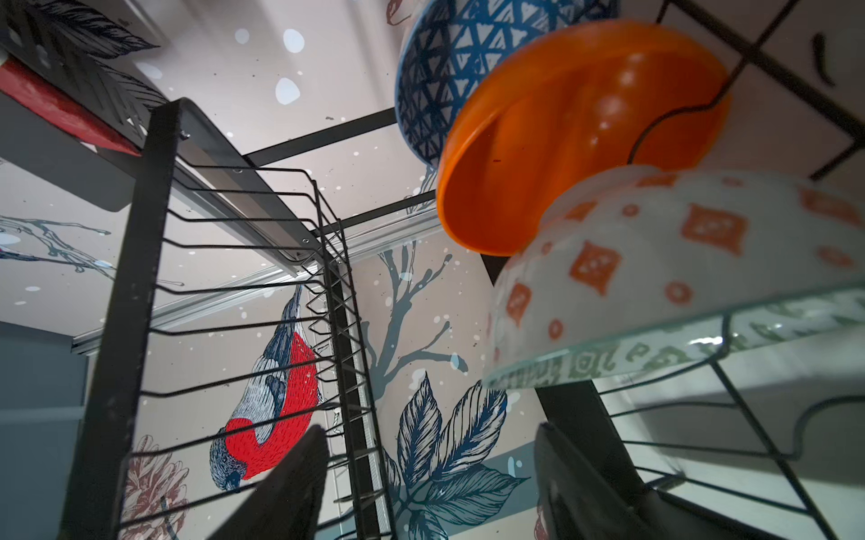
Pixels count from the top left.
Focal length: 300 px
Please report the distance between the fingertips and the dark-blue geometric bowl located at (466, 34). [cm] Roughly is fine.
20 cm.

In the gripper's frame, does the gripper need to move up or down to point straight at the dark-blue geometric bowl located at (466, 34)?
Up.

